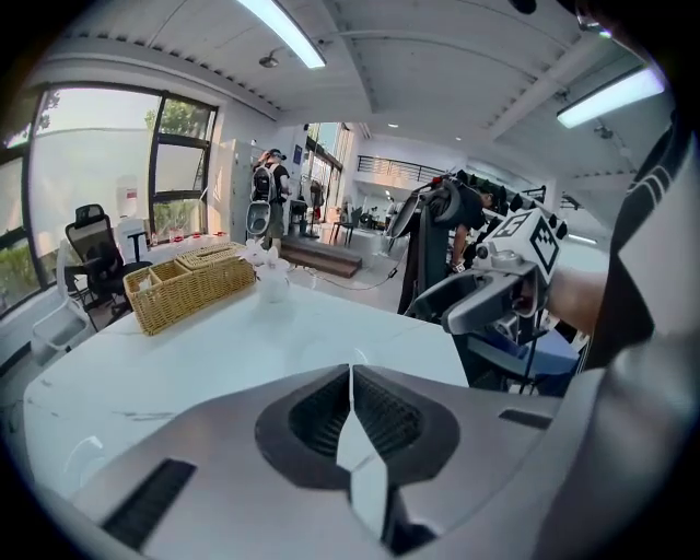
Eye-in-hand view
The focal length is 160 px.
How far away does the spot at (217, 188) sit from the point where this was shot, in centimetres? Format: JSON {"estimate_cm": 194.2}
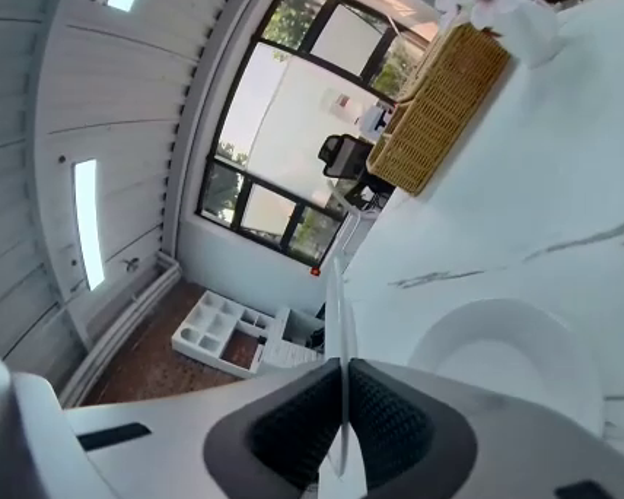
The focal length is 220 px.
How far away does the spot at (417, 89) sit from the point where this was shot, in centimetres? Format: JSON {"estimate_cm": 25.8}
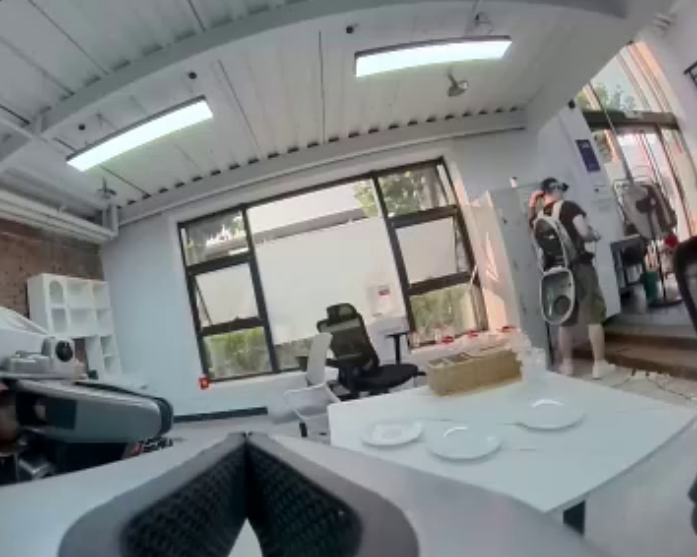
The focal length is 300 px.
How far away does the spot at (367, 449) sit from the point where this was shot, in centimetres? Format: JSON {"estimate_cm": 64.9}
